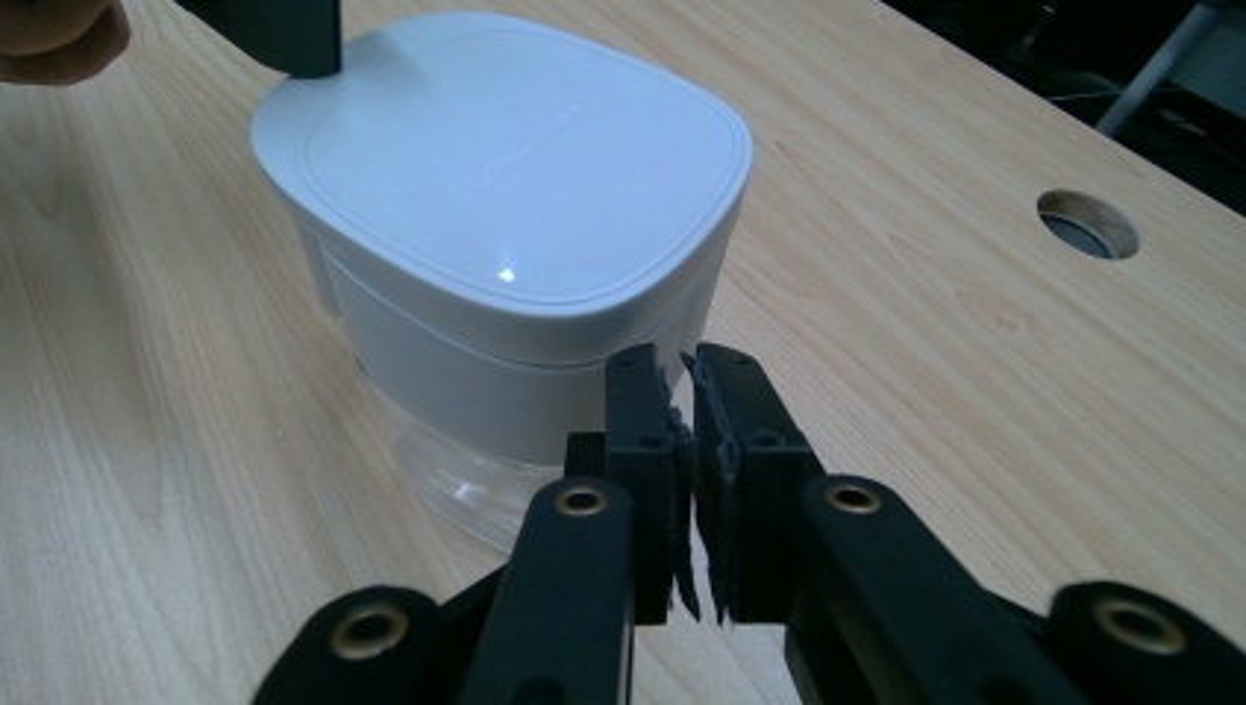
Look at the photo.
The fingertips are 0.097 m off the work surface.
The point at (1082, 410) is 0.000 m above the work surface.
